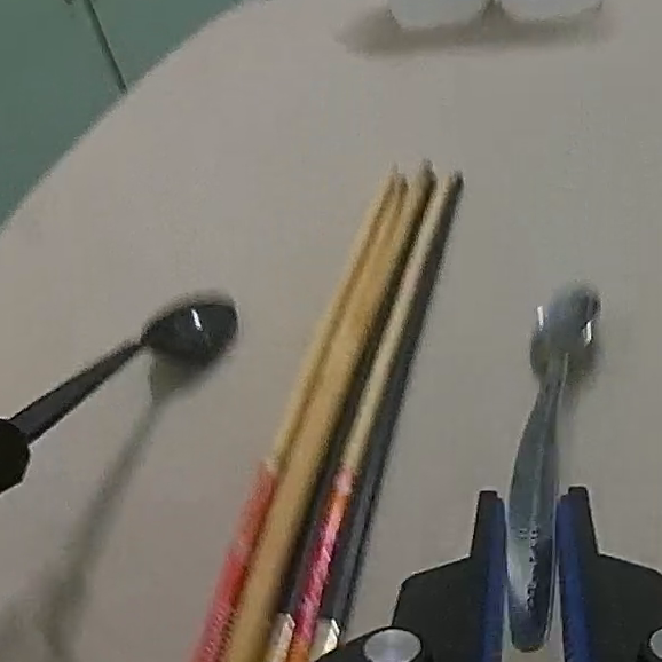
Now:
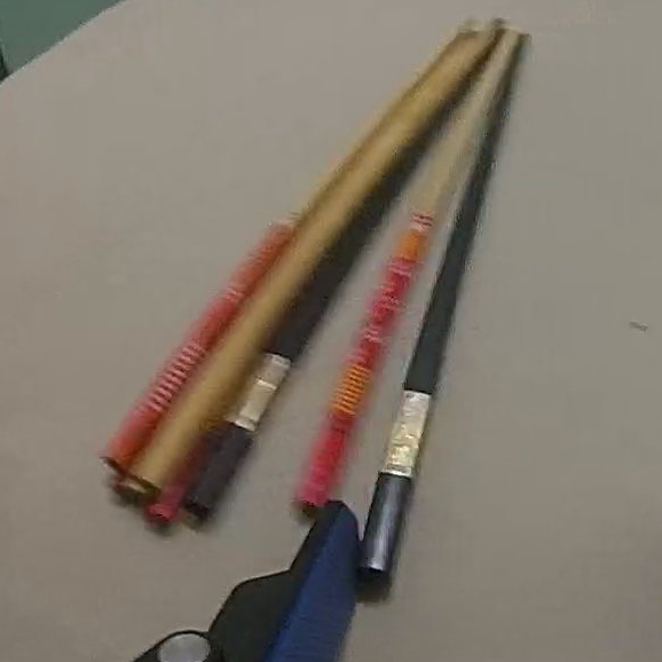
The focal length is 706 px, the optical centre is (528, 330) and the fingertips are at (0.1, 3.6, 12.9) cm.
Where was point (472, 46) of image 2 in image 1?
[404, 206]
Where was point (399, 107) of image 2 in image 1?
[343, 304]
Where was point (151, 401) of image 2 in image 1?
[203, 657]
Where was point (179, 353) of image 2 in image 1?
[214, 610]
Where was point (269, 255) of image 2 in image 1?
[263, 504]
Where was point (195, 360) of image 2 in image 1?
[226, 618]
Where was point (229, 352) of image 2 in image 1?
[250, 608]
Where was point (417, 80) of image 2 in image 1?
[355, 266]
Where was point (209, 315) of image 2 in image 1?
[227, 571]
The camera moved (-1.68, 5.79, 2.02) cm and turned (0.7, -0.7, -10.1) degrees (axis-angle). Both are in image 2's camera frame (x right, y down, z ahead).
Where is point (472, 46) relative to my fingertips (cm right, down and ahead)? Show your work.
Match in image 1: (404, 206)
Lens distortion: too large to triangulate
Estimated depth ≈ 26.8 cm
Right of the camera ≈ -2.3 cm
Down from the camera ≈ -11.5 cm
Offset = (right, down, depth) - fingertips = (-2.3, -11.5, 26.8) - (0.1, 3.6, 12.9) = (-2.4, -15.1, 13.9) cm
Would closing now pinch that exact spot? no
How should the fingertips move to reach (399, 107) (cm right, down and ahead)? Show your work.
Match in image 1: (343, 304)
Lens distortion: small
With the camera's turn undone = (343, 304) rotated by (-0.7, 0.7, 10.1) degrees = (359, 281)
Disparity in y = 281 - 107 = 174 px
Pixels from centre = 281 - 330 = -49 px
Depth = (focal length · move down - pixels from centre · move ahead) / disparity = (706 · 5.79 - (-49) · 2.02) / 174 = (4087.74 - (-98.98)) / 174 = 4186.72 / 174 = 24.1 cm
Right of the camera ≈ -4.6 cm
Down from the camera ≈ -8.0 cm
Offset = (right, down, depth) - fingertips = (-4.6, -8.0, 24.1) - (0.1, 3.6, 12.9) = (-4.7, -11.6, 11.2) cm
Would closing now pinch that exact spot? no
